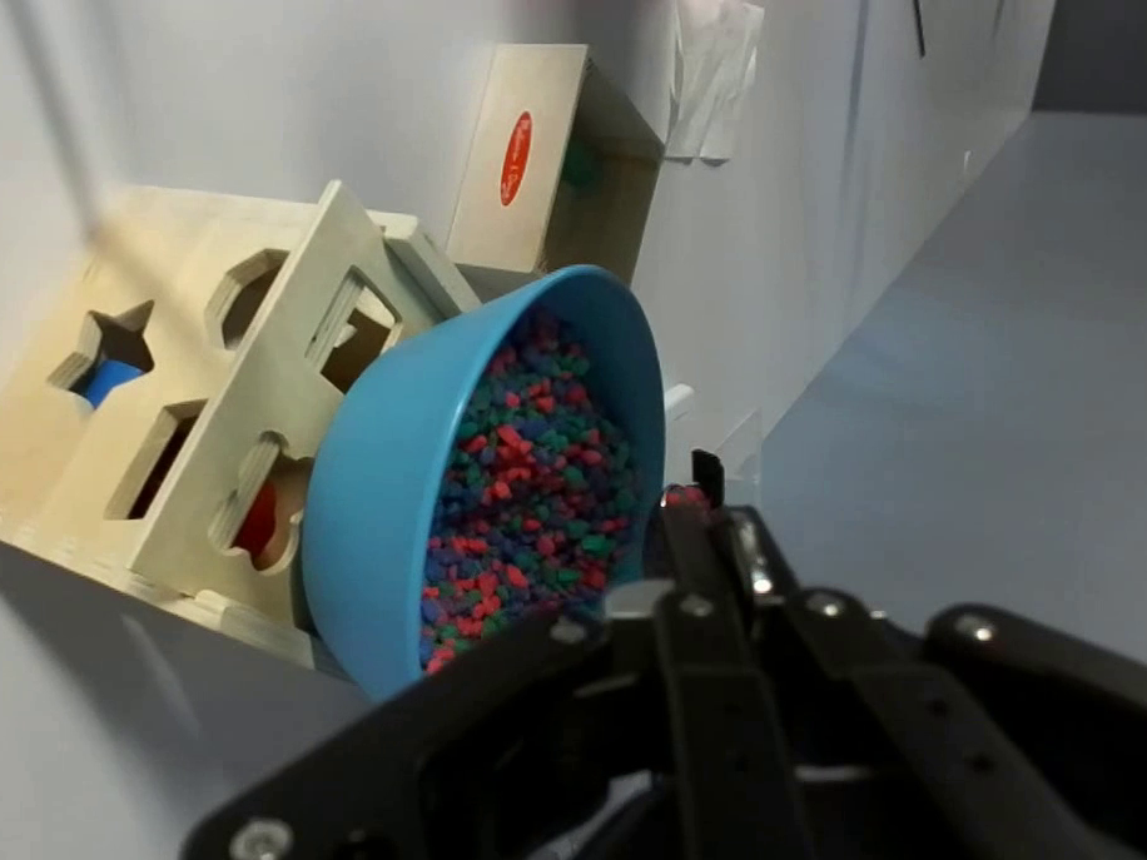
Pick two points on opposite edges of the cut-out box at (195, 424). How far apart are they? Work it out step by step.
Real span ≈ 13.9 cm
Edge pixels: (119, 591), (297, 203)
Span in the image = √((297 − 119)² + (591 − 203)²) = 427 px
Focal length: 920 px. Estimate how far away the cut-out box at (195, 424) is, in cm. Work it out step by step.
Distance from the camera = focal length × real span ÷ span in the image = 920 × 13.9 ÷ 427 = 29.9 cm
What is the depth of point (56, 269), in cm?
33.2
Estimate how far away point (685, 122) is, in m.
0.771
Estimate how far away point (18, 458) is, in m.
0.306
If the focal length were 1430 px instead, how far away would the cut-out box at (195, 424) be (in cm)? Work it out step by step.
Distance from the camera = focal length × real span ÷ span in the image = 1430 × 13.9 ÷ 427 = 46.6 cm
